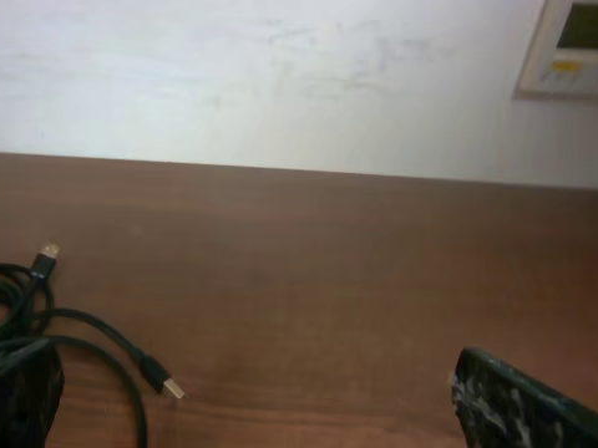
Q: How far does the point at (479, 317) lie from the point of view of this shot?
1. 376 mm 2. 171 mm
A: 1
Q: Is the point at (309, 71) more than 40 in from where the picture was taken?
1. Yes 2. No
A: 2
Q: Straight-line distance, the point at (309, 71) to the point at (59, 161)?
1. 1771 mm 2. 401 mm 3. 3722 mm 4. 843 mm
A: 2
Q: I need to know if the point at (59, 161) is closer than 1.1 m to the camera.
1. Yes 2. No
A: 1
